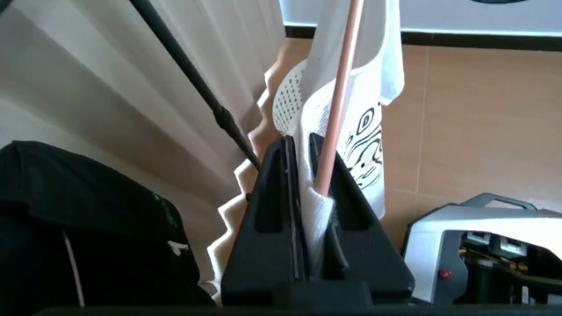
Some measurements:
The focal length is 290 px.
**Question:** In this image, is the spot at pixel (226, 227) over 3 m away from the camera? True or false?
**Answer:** false

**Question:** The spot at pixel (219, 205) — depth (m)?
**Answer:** 1.226 m

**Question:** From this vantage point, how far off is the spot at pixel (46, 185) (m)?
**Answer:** 0.318 m

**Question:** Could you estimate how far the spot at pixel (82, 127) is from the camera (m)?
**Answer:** 0.559 m

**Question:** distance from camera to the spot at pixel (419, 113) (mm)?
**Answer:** 1317 mm

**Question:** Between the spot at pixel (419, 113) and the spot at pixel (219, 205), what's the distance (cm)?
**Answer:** 100.1 cm

